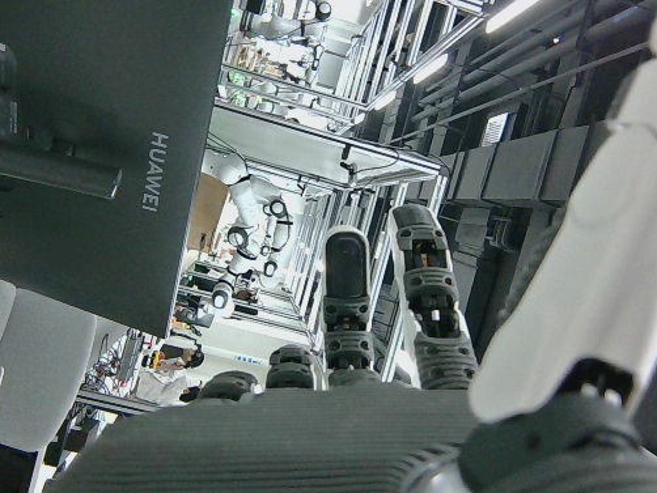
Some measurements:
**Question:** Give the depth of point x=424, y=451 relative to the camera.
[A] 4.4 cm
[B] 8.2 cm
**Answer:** B

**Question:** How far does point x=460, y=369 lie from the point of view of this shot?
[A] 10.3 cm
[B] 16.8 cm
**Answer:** B

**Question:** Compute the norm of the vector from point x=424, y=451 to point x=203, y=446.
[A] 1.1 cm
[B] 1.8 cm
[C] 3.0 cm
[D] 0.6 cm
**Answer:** C

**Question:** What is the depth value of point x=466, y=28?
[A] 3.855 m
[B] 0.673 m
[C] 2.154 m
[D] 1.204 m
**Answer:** C

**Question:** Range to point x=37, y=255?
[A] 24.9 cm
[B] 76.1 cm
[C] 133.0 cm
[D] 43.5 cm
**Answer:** B

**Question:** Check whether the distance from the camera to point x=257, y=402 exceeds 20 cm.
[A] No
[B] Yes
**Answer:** A

